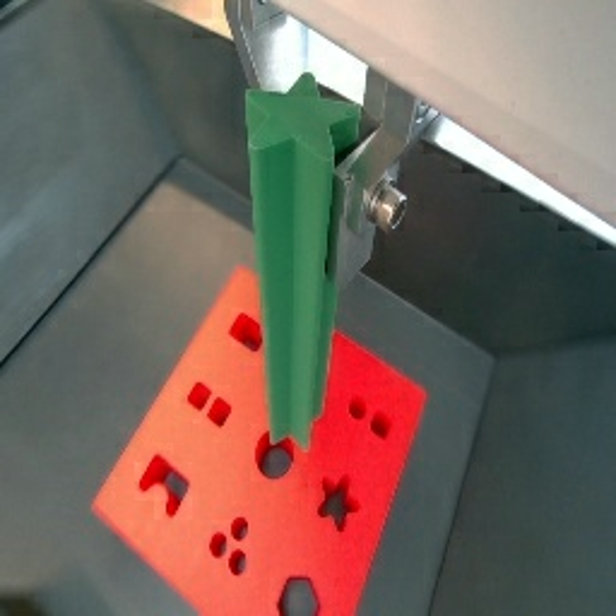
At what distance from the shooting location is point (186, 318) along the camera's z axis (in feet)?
1.505

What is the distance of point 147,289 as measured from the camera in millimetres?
474

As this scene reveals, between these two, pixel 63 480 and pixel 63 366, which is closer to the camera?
pixel 63 480

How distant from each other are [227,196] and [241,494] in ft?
1.056

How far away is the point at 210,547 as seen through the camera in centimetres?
32.0

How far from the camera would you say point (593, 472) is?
0.315 meters

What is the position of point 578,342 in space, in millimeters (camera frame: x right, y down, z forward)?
(288, 27, 386)

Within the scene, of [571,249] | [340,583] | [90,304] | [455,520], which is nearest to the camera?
[340,583]

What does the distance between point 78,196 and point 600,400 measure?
0.603 meters

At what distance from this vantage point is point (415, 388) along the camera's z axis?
0.378m

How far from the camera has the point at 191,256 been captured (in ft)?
1.624

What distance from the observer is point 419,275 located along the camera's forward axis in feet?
1.478

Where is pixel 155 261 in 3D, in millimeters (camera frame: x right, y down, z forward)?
(-191, -46, 491)

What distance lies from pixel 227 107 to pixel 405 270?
0.898ft

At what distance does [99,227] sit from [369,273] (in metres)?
0.357

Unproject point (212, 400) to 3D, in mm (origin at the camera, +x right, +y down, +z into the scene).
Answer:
(-86, 68, 368)

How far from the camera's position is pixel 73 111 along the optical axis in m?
0.478

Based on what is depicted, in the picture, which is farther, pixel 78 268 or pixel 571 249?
pixel 78 268

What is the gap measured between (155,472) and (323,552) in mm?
167

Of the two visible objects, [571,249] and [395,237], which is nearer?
[571,249]

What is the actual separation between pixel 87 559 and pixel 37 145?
14.28 inches

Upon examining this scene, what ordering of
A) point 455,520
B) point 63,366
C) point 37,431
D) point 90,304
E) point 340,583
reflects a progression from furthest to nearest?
point 90,304
point 63,366
point 37,431
point 455,520
point 340,583

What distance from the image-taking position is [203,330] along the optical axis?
39.7cm
